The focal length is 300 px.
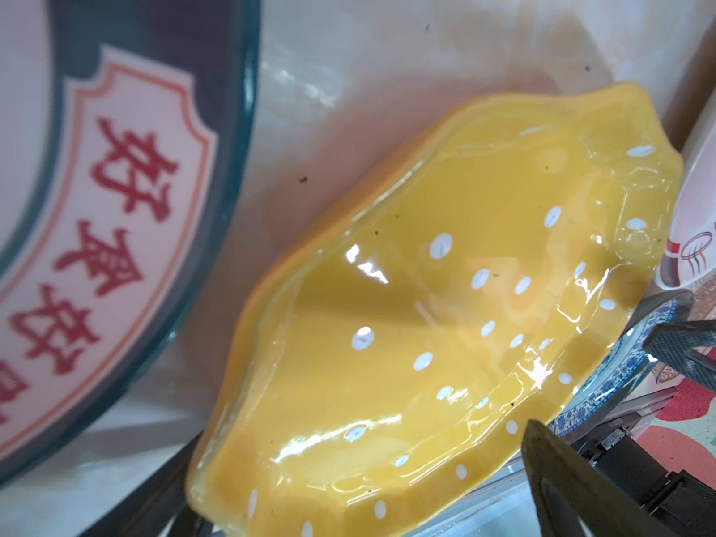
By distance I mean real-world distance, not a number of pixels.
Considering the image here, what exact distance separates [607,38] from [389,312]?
0.11 m

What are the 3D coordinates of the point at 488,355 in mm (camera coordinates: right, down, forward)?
(61, 38, 136)

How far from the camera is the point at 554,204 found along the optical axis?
0.335ft

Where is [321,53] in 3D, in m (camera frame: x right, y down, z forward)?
(-0.007, -0.042, 0.062)

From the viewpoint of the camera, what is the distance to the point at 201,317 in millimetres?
82

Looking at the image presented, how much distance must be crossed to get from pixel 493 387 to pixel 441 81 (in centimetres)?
13.7

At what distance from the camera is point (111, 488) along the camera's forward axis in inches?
3.85

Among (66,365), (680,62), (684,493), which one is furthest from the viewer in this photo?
(684,493)

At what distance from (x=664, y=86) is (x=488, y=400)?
149 millimetres

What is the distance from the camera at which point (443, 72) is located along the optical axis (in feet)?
0.24

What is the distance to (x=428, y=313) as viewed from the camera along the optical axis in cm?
10.5

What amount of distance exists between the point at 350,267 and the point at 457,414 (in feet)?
0.36

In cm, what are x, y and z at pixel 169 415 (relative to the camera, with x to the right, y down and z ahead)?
(-5.5, 4.1, 9.3)

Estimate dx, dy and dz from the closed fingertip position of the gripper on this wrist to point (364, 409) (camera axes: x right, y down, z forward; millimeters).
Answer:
(-2, 1, 22)

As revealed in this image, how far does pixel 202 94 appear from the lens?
46 mm

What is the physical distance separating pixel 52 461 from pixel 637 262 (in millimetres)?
215

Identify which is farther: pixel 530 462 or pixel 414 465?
pixel 414 465

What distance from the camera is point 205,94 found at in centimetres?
4.6

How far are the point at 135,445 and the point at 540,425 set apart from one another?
0.389 ft

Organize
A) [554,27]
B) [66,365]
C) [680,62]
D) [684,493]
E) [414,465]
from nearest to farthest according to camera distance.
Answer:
[66,365]
[554,27]
[680,62]
[414,465]
[684,493]

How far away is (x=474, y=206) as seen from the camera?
0.294 ft

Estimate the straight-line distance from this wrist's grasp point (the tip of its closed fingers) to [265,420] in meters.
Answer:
0.03

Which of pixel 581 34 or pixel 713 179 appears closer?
pixel 581 34

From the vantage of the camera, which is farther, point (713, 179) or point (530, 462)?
point (713, 179)

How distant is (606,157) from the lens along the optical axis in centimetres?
9.2

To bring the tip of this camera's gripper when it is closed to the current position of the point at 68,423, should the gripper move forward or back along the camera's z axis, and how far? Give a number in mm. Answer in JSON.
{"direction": "back", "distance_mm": 35}

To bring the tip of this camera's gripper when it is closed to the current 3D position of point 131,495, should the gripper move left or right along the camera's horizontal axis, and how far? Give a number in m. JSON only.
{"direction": "left", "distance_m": 0.054}
